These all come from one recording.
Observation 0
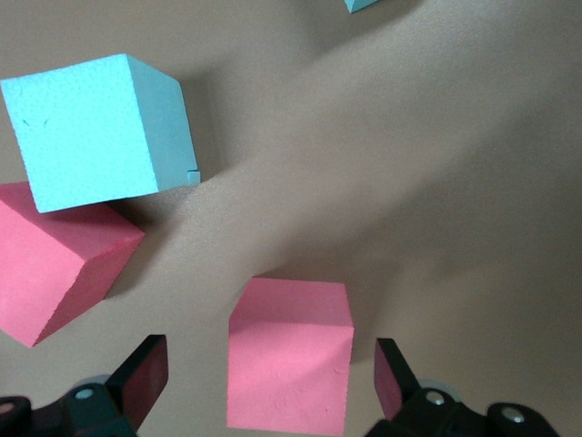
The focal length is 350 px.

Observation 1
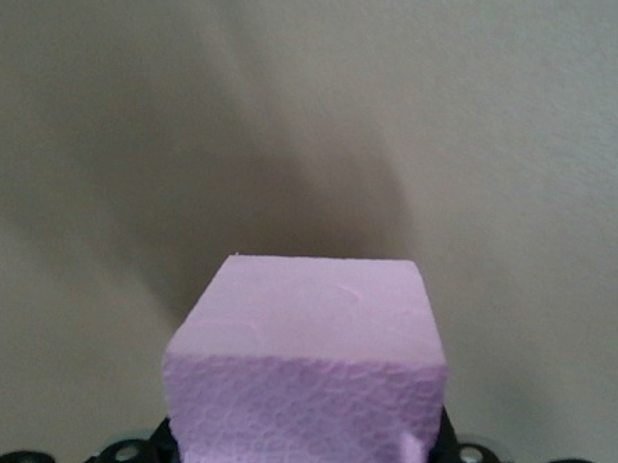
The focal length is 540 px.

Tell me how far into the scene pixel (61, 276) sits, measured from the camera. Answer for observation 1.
20.6 centimetres
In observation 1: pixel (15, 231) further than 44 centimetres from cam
no
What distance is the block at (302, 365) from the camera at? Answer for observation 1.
11.2 centimetres
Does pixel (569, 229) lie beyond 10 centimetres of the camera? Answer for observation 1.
yes
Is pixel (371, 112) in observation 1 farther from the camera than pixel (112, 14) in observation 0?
no
